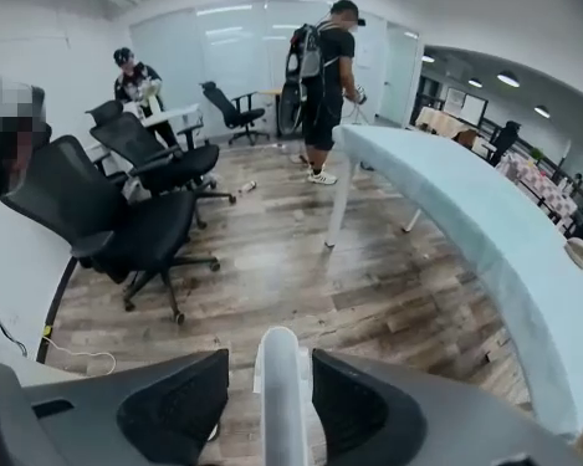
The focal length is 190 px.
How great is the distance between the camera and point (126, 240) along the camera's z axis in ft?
2.182

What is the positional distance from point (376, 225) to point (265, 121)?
2737 mm

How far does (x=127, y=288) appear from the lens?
3.100 feet

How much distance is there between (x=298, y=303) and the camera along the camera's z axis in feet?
3.174

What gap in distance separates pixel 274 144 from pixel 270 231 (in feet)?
6.172

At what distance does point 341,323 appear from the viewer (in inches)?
35.22

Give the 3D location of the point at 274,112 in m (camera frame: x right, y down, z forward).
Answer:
(-0.256, -2.089, 3.024)

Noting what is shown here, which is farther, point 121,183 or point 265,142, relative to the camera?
point 265,142

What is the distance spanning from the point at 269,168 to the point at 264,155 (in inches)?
15.67

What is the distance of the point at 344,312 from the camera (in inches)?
36.99

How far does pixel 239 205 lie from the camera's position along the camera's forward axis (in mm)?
1582

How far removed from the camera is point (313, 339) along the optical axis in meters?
0.829

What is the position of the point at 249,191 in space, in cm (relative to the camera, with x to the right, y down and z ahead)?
(-39.2, -39.4, 174.5)

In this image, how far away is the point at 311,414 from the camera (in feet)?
1.899

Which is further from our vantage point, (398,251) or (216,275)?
(398,251)

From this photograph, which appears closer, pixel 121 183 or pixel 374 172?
pixel 121 183

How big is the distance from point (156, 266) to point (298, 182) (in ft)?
5.065

